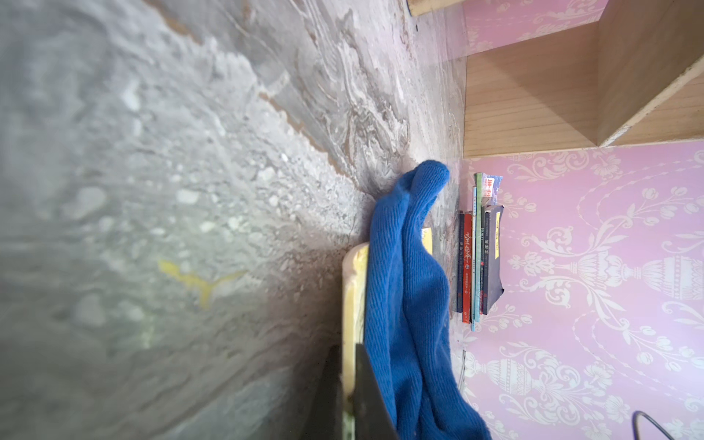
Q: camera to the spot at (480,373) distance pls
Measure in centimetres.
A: Close to 66.6 cm.
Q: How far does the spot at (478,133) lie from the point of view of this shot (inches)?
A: I'd say 19.4 in.
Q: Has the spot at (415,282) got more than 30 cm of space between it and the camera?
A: no
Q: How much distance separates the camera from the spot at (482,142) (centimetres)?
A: Approximately 48.9 cm.
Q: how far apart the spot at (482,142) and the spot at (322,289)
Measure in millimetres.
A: ~505 mm
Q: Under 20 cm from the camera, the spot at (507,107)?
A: no
